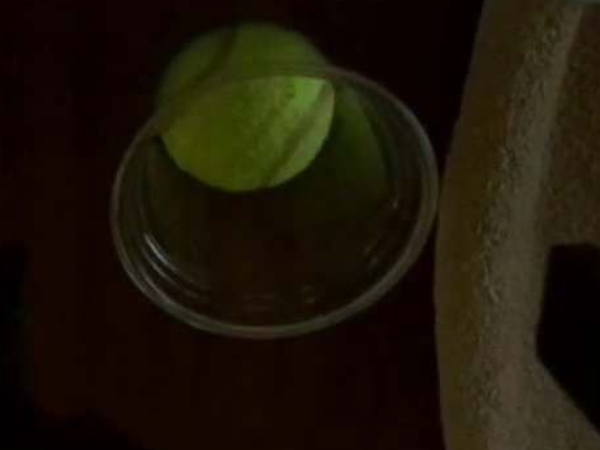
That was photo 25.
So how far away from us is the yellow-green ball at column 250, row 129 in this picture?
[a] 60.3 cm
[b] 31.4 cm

b

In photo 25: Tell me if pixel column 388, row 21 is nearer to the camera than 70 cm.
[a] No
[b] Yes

b

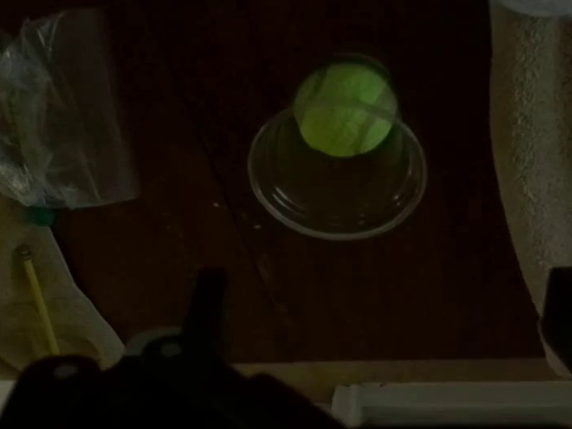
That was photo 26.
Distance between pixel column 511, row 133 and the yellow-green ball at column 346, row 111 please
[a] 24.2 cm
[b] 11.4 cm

b

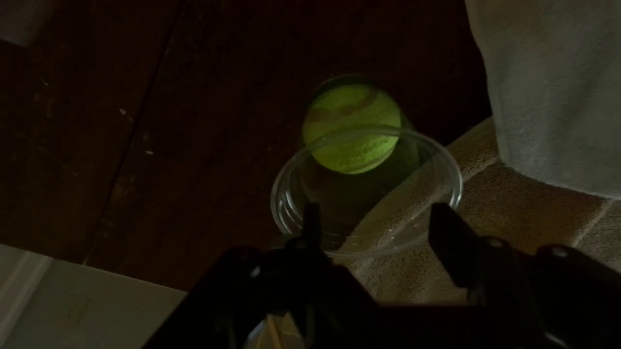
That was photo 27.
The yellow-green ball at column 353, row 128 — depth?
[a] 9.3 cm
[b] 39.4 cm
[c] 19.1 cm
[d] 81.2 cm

c

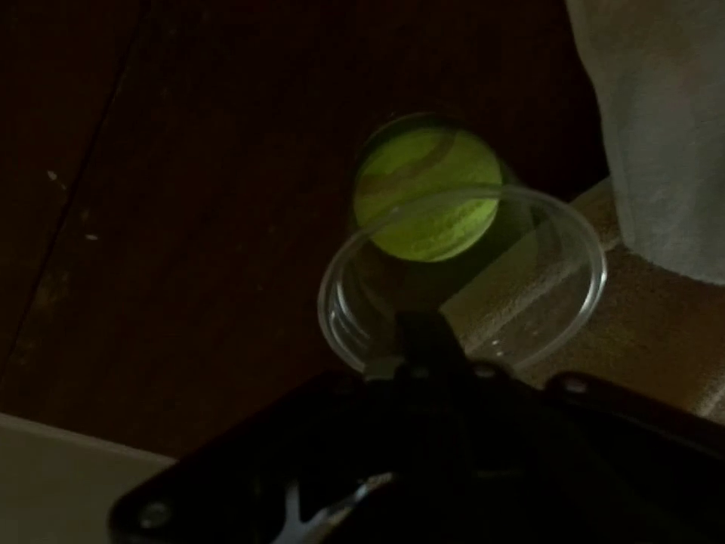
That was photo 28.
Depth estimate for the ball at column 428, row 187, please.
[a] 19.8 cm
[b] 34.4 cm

a

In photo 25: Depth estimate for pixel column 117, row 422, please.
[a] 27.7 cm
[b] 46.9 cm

b

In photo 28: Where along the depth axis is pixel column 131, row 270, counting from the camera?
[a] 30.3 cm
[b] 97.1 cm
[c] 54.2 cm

a

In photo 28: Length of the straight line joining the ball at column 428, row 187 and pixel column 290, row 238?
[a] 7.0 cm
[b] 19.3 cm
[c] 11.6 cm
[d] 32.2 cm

c

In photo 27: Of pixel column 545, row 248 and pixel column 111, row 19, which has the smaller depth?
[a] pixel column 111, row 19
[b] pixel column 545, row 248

b

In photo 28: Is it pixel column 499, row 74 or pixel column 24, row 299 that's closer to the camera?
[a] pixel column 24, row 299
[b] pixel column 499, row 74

b

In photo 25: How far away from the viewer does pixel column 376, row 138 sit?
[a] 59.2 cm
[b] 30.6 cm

b

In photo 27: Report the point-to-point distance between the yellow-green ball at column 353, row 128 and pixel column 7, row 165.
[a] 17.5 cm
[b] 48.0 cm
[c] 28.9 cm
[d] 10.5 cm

c

